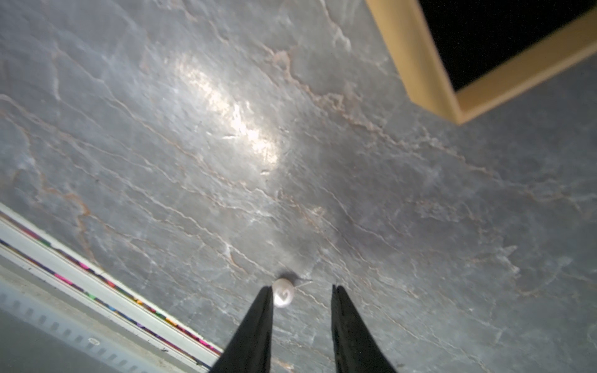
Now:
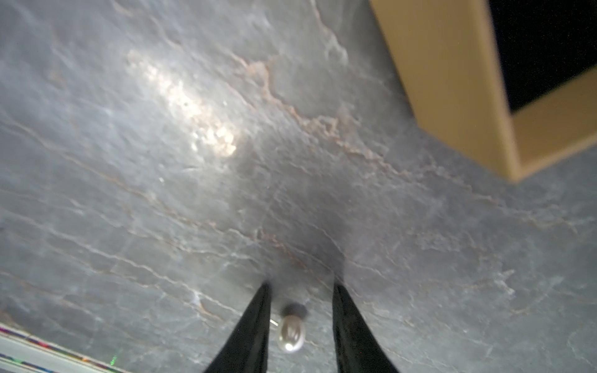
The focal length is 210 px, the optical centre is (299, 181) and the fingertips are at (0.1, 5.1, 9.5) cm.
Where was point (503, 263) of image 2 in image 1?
[504, 237]
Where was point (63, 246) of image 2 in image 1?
[135, 197]
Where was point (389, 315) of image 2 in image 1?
[394, 283]
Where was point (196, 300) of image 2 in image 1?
[227, 251]
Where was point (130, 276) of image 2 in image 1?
[179, 226]
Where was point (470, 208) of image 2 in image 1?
[465, 179]
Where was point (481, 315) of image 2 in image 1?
[486, 292]
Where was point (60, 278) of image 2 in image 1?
[130, 224]
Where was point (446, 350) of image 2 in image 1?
[452, 329]
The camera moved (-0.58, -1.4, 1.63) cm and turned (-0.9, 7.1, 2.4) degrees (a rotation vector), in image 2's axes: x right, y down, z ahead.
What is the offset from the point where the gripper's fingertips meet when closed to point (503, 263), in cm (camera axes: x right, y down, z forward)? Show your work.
In image 1: (504, 237)
Lens distortion: small
Corrected for the turn = (504, 237) rotated by (0.9, -7.1, -2.4) degrees = (460, 221)
Disparity in x = 460 − 503 = -43 px
Pixels from centre = 460 − 299 = 161 px
Depth = (focal length × move right − pixels from centre × move ahead) / disparity = (210 × (-0.58) − 161 × 1.63) / (-43) = (-121.8 − 262.43) / (-43) = -384.23 / (-43) = 8.9 cm
Right of the camera ≈ 8.7 cm
Down from the camera ≈ 3.3 cm
From the fingertips = (right, down, depth) − fingertips = (8.7, 3.3, 8.9) − (0.1, 5.1, 9.5) = (8.6, -1.8, -0.6) cm
Between the fingers? no
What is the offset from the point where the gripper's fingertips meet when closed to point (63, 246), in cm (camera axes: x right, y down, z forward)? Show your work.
In image 1: (135, 197)
Lens distortion: small
Corrected for the turn = (135, 197) rotated by (0.9, -7.1, -2.4) degrees = (90, 204)
Disparity in y = 204 − 246 = -42 px
Pixels from centre = 204 − 181 = 23 px
Depth = (focal length × move down − pixels from centre × move ahead) / disparity = (210 × (-1.4) − 23 × 1.63) / (-42) = (-294 − 37.49) / (-42) = -331.49 / (-42) = 7.9 cm
Right of the camera = (x − centre x) × depth / focal length = (63 − 299) × 7.9 / 210 = -8.9 cm
Down from the camera = (y − centre y) × depth / focal length = (246 − 181) × 7.9 / 210 = 2.4 cm
From the fingertips = (right, down, depth) − fingertips = (-8.9, 2.4, 7.9) − (0.1, 5.1, 9.5) = (-9.0, -2.7, -1.6) cm
Between the fingers? no
